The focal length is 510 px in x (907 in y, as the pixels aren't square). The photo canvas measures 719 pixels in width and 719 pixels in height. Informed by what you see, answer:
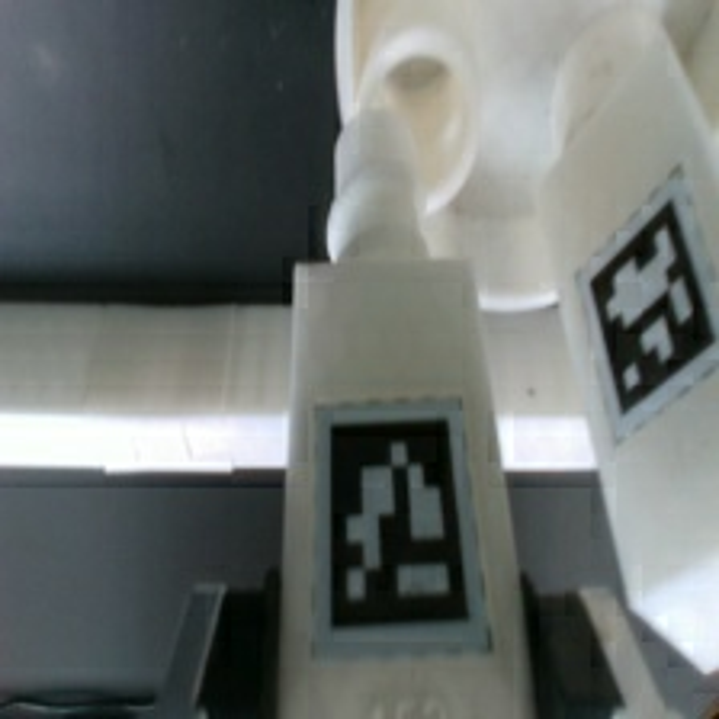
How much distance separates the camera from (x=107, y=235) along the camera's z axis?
18.8cm

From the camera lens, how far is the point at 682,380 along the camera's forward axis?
0.341 ft

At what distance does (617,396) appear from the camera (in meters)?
0.112

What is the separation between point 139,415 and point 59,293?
1.88 inches

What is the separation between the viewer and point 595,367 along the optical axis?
11.6cm

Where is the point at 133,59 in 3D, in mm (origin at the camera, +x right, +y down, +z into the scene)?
(-71, -51, 155)

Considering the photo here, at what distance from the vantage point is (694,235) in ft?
0.350

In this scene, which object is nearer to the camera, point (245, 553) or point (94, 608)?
point (245, 553)

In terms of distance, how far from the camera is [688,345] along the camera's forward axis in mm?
104

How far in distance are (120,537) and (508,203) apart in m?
0.239

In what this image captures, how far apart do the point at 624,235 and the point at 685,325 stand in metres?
0.018

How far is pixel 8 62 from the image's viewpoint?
15.6 centimetres

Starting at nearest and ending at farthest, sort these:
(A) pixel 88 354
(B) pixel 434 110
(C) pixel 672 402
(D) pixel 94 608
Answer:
(C) pixel 672 402 < (B) pixel 434 110 < (A) pixel 88 354 < (D) pixel 94 608

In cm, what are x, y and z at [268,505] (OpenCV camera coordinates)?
(-5.2, 4.6, 27.4)

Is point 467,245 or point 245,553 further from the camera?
point 245,553

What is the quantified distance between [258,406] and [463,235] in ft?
0.271

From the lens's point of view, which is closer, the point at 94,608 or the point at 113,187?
the point at 113,187

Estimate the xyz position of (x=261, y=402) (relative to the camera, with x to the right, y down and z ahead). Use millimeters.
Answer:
(-38, 10, 189)

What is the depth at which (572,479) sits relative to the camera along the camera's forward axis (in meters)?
0.258

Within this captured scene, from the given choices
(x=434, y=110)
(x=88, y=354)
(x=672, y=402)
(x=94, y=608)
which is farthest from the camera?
(x=94, y=608)

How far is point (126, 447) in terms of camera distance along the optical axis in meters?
0.193

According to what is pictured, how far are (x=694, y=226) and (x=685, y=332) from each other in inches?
0.52
